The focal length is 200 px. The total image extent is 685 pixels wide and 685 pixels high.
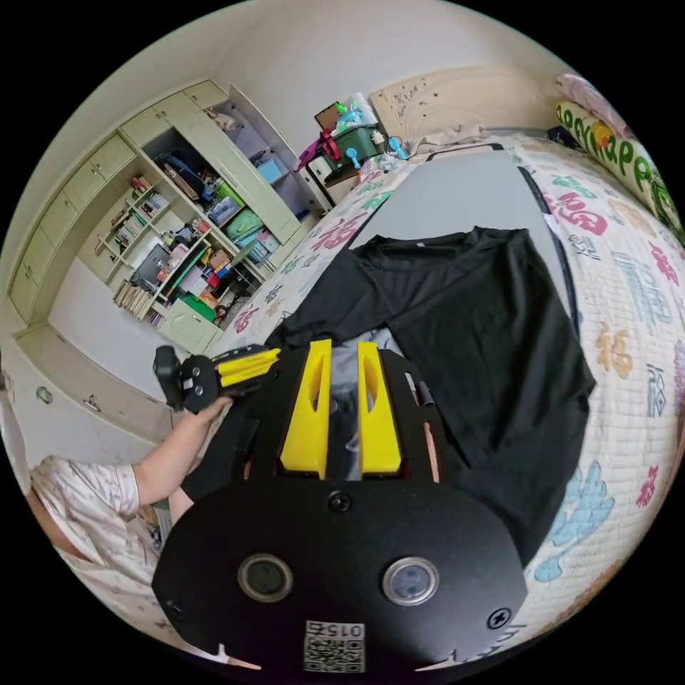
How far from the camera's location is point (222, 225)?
7.043 feet

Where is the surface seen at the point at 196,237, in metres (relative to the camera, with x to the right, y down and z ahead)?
(-1.923, -1.467, 2.046)

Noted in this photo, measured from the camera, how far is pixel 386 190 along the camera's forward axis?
0.81 metres

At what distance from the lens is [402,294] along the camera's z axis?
1.174 feet

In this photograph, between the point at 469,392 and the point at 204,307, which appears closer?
the point at 469,392

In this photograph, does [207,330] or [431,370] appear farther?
[207,330]

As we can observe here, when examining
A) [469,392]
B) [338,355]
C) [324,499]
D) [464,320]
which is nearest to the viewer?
[324,499]

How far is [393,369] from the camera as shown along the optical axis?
9.5 centimetres

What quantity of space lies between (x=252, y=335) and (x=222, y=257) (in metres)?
2.44

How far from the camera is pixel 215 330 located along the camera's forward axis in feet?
8.14

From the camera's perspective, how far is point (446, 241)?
1.179 ft

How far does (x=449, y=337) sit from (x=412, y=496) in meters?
0.26

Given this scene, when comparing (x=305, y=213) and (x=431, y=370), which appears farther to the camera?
(x=305, y=213)

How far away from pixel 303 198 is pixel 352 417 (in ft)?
12.43

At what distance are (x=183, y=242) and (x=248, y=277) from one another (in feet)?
3.58

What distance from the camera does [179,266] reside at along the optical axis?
1.96 m

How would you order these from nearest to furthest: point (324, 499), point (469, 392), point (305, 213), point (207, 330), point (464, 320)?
1. point (324, 499)
2. point (469, 392)
3. point (464, 320)
4. point (207, 330)
5. point (305, 213)

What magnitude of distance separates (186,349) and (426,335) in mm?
2887

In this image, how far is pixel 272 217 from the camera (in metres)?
2.52

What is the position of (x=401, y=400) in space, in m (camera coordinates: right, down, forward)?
(0.025, 0.022, 0.080)

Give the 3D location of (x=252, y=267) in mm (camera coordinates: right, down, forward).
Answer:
(-1219, -1104, 2532)

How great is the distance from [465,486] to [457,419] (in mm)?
80

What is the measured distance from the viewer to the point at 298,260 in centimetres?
85.0
